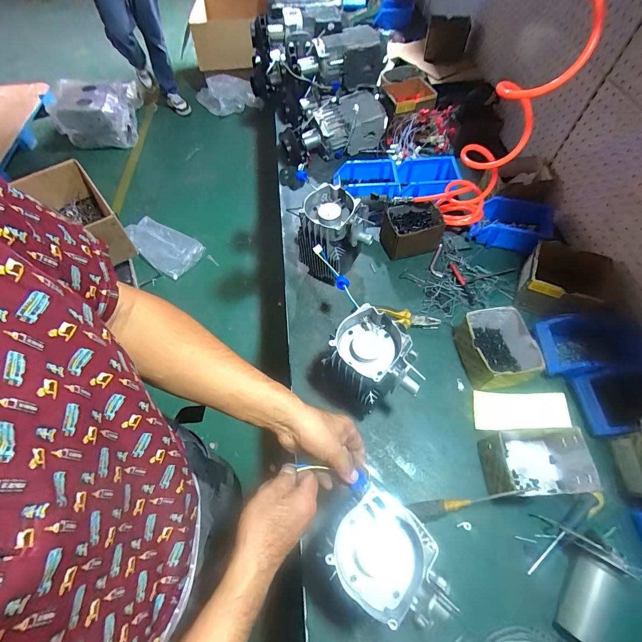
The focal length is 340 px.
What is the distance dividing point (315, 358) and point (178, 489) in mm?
473

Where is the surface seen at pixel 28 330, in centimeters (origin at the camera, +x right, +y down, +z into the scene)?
(-18.3, 0.6, 21.0)

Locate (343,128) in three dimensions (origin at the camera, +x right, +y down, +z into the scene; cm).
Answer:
(6.7, -57.9, 101.0)

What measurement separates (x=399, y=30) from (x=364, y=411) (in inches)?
60.15

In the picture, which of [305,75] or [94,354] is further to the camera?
[305,75]

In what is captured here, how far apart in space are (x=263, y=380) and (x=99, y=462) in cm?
20.5

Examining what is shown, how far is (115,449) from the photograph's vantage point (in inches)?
10.56

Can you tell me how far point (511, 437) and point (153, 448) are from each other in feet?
2.088

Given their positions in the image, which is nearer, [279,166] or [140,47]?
[279,166]

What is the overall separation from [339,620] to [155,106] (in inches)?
113.77

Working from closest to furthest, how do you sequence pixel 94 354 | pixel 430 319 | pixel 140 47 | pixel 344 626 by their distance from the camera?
pixel 94 354, pixel 344 626, pixel 430 319, pixel 140 47

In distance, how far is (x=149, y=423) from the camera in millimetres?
299

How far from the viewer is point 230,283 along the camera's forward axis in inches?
74.95

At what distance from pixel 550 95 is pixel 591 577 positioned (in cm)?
75.1

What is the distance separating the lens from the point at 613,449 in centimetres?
61.7

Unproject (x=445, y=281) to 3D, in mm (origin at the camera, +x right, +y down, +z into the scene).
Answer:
(314, -100, 850)

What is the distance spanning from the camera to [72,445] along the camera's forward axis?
0.219 metres

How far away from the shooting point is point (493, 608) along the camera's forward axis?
1.732 ft

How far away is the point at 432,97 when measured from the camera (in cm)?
109.6

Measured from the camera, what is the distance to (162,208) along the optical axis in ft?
7.482

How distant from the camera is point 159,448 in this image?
0.310 metres

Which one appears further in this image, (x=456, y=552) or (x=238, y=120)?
(x=238, y=120)

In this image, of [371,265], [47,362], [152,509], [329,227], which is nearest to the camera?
[47,362]
